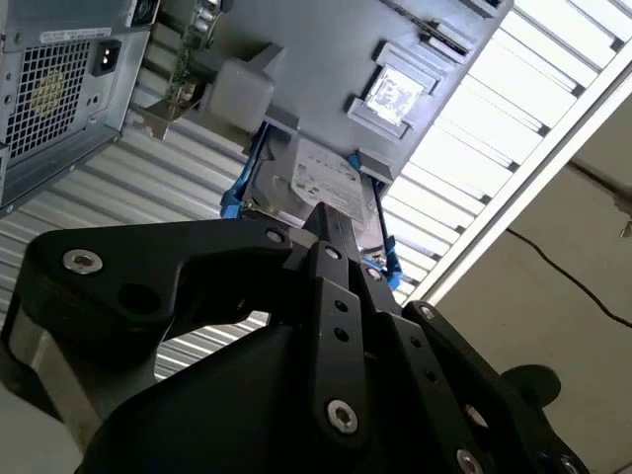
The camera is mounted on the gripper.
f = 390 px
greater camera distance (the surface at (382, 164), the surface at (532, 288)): The surface at (532, 288).
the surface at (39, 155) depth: 25.9 cm.
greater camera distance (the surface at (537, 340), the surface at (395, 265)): The surface at (537, 340).
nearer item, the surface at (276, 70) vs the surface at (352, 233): The surface at (352, 233).
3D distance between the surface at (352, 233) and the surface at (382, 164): 21.0 cm.
